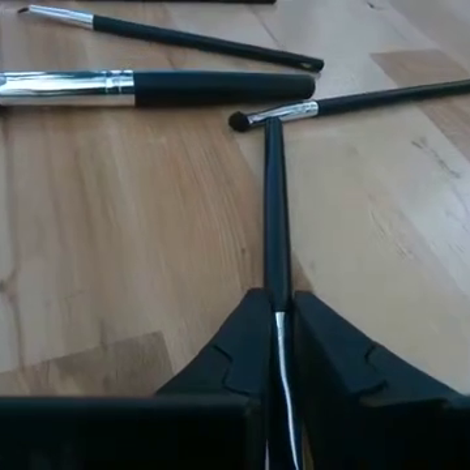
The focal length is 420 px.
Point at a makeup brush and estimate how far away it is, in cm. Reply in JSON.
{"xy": [313, 109], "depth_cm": 14.9}
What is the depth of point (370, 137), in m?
0.148
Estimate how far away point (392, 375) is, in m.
0.064
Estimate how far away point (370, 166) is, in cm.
13.9
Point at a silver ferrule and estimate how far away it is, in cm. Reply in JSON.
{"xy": [88, 86], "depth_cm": 13.2}
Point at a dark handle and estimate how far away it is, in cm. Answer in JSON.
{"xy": [105, 25], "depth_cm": 16.4}
